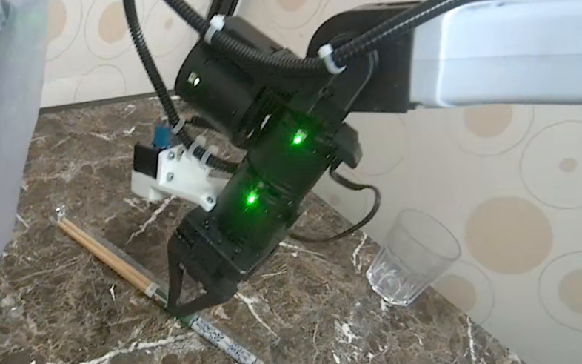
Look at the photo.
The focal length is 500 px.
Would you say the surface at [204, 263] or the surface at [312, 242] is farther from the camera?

The surface at [312, 242]

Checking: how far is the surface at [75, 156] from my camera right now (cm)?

57.0cm

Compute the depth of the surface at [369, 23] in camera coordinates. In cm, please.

32.2cm

